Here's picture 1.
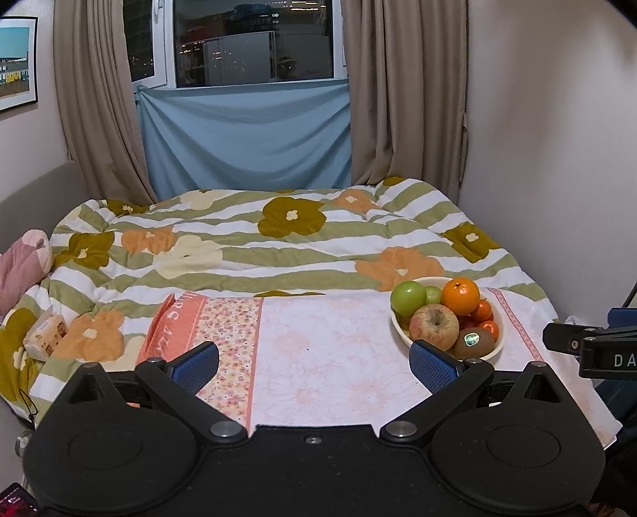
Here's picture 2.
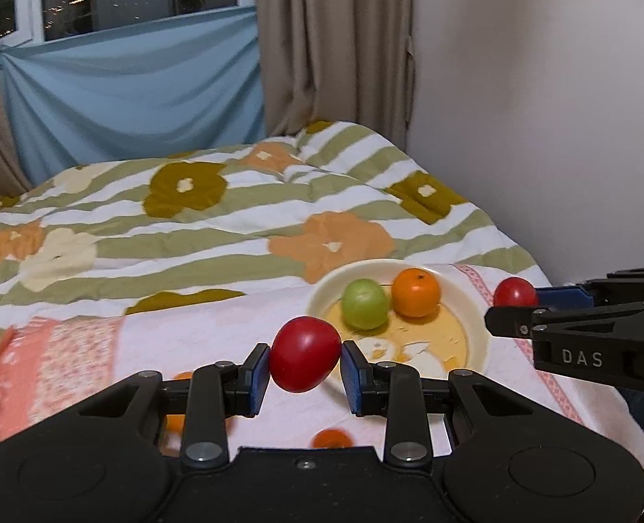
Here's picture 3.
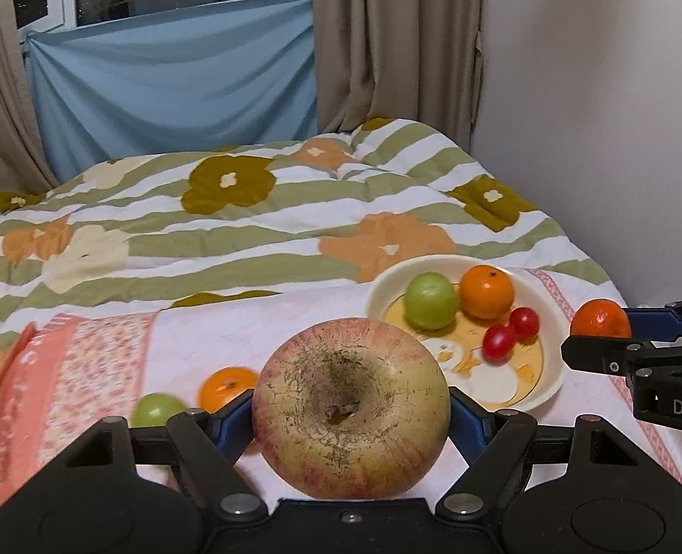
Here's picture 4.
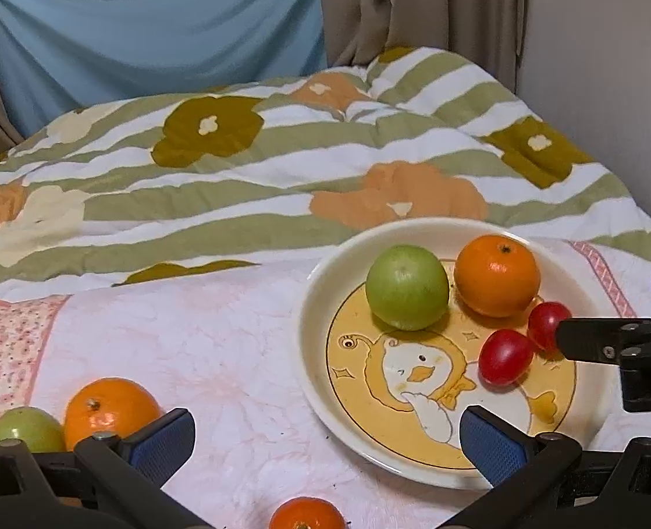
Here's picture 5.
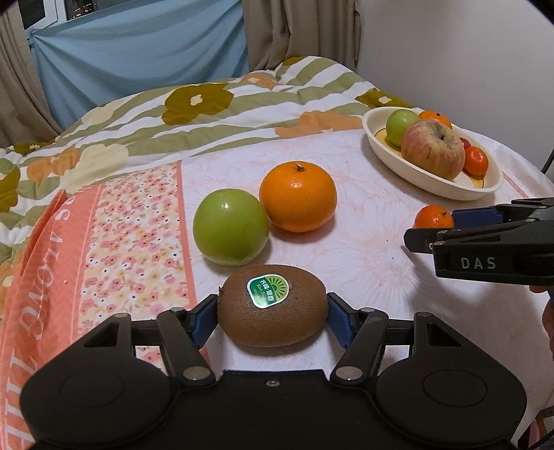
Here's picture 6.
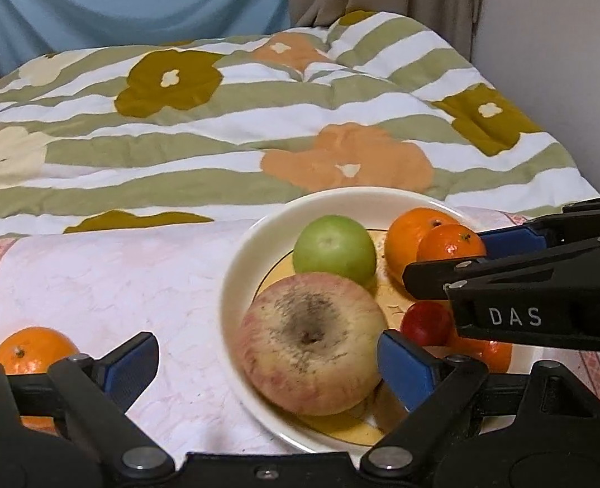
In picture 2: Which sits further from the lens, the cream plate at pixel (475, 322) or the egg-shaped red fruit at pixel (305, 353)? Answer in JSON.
{"estimate": "cream plate"}
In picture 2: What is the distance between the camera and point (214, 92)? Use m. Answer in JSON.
{"estimate_m": 1.294}
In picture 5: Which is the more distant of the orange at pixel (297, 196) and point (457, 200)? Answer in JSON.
{"estimate": "point (457, 200)"}
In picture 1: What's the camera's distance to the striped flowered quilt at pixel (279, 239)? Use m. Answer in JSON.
{"estimate_m": 1.026}
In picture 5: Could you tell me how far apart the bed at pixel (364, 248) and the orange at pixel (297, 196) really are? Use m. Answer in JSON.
{"estimate_m": 0.069}
